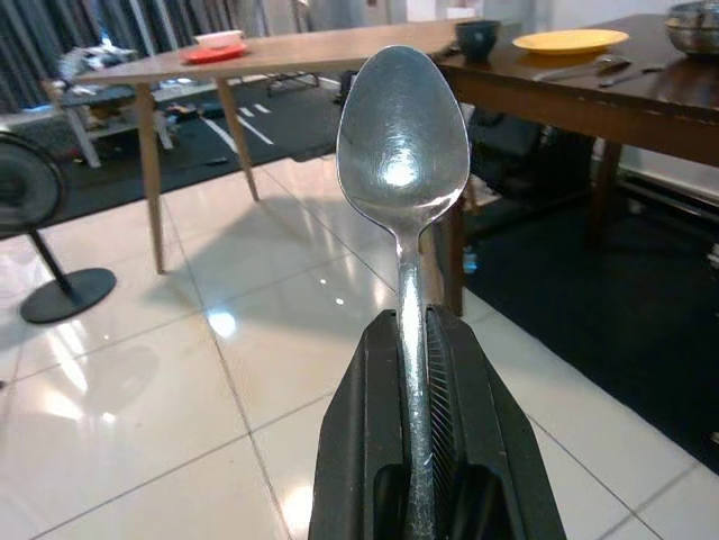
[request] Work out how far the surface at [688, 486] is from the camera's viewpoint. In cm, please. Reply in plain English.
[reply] The distance between the camera and the surface at [688, 486] comes out to 79.2 centimetres.
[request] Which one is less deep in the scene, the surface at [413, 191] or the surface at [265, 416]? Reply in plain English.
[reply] Of the surface at [413, 191] and the surface at [265, 416], nearest the camera position is the surface at [413, 191].
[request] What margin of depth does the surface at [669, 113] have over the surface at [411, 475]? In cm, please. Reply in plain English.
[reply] How much farther the surface at [669, 113] is than the surface at [411, 475] from the camera: 49.3 centimetres.
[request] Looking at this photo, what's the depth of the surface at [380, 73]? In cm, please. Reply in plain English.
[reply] The distance between the lens and the surface at [380, 73] is 12.9 centimetres.
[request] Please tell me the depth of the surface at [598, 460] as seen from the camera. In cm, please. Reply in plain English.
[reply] The image puts the surface at [598, 460] at a depth of 85.6 centimetres.
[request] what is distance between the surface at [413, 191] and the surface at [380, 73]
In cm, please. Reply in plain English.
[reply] The real-world distance between the surface at [413, 191] and the surface at [380, 73] is approximately 3.6 centimetres.
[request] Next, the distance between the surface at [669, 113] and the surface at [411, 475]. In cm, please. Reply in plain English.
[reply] A string stretched from the surface at [669, 113] to the surface at [411, 475] would measure 65.6 centimetres.
